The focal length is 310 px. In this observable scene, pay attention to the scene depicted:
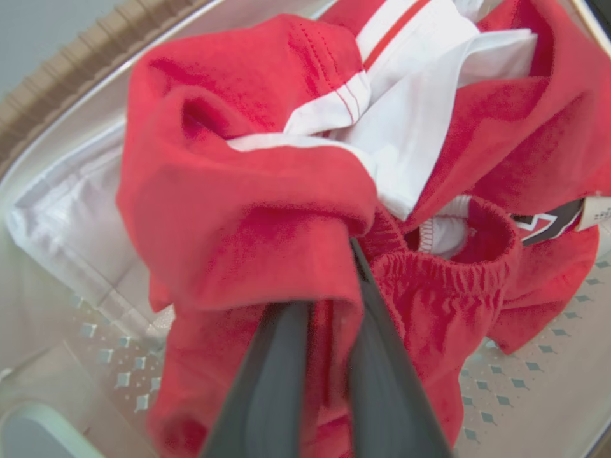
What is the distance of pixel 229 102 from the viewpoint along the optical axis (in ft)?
0.340

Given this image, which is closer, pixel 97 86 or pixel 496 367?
pixel 97 86

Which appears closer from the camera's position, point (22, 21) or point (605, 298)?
point (605, 298)

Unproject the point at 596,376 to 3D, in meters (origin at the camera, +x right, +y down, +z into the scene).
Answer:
(0.141, 0.072, 0.140)

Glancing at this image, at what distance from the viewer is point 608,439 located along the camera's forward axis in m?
0.120

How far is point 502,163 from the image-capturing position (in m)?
0.126

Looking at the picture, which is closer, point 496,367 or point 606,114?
point 606,114

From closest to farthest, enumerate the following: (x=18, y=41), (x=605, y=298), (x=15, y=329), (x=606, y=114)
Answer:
(x=15, y=329) → (x=606, y=114) → (x=605, y=298) → (x=18, y=41)

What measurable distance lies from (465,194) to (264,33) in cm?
10.8

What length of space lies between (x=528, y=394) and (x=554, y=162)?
0.123m

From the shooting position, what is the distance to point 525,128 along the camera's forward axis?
0.348ft

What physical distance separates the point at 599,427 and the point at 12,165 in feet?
0.786

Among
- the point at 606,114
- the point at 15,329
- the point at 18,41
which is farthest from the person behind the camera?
the point at 18,41

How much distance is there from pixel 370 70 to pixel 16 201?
0.132 m

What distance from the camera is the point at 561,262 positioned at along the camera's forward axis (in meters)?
0.159

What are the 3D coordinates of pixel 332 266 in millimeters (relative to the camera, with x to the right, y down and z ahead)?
(6, 9, 72)

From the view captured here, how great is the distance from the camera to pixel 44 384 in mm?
97

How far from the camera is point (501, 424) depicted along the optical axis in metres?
0.155

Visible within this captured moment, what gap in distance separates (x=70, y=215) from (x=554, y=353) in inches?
9.26

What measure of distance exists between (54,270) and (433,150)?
14.4 cm

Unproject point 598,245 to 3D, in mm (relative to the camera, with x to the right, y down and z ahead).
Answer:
(162, 10, 160)

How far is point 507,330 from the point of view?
0.180 m

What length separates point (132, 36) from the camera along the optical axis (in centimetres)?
9.2
